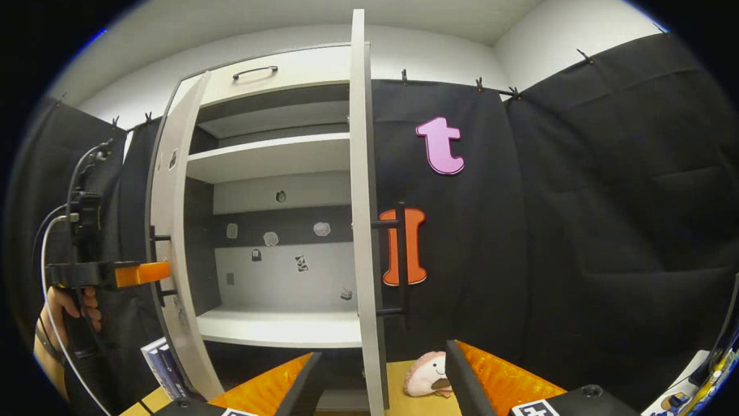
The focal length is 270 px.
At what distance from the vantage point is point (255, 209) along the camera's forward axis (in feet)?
1.302

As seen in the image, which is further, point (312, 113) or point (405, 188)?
point (405, 188)

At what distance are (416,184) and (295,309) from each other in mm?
327

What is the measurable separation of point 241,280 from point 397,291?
28.0 cm

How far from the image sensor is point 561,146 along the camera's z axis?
0.370m

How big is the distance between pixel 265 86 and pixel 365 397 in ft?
1.604

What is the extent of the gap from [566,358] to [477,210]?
383 millimetres

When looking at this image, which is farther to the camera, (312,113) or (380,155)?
(380,155)

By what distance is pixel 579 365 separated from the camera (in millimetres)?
265

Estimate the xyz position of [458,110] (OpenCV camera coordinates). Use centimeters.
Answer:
(18.4, -24.2, 49.6)

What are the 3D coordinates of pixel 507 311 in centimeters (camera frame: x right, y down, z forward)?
(28.0, 22.9, 43.1)

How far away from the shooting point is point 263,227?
396mm

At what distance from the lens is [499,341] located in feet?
1.385

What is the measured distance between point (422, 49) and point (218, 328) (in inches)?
36.17

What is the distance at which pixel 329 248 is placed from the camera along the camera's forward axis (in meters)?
0.397

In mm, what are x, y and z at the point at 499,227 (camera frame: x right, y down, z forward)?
(251, 37, 454)

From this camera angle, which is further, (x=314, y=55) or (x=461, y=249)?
(x=461, y=249)

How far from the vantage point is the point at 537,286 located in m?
0.411

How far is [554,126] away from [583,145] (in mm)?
77

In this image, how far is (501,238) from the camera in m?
0.451

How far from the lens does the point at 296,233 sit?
0.397 metres
